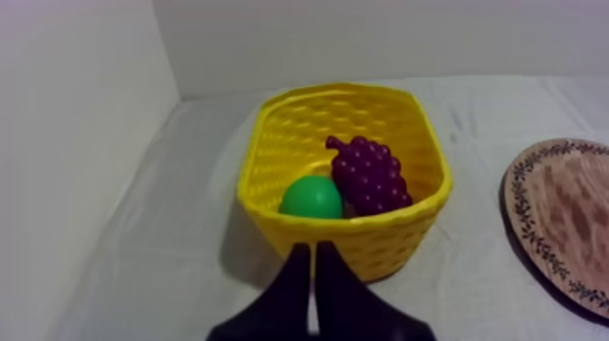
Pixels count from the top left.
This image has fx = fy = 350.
Give me the depth of the spot at [216, 182]. (Unit: cm)
49.3 cm.

Report the point-to-point distance between the spot at [202, 170] and the spot at [33, 33]. (Unit: cm)
32.4 cm.

Check whether the spot at [202, 170] lies at a greater depth than the spot at [45, 162]. Reply YES or NO.
YES.

Determine the distance from the spot at [216, 182] to the spot at [295, 203]. (Unit: cm)
18.9 cm.

How far away from the viewer does the spot at [593, 214] sit, in cm?
31.4 cm.

how far the spot at [45, 162] from the spot at [593, 214]
(Unit: cm)
67.0 cm.

what is distance of the spot at [295, 203] to the camera
(Unit: cm)
34.7 cm.

